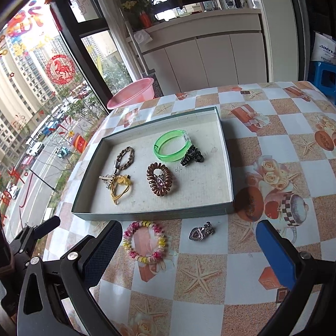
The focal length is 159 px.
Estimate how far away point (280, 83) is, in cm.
36.9
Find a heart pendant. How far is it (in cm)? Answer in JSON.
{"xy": [201, 232], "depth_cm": 19.4}
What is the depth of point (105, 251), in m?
0.077
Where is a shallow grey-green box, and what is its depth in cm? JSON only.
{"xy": [151, 215], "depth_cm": 20.8}
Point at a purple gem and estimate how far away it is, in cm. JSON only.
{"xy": [159, 182], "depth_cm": 24.9}
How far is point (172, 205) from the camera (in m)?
0.233
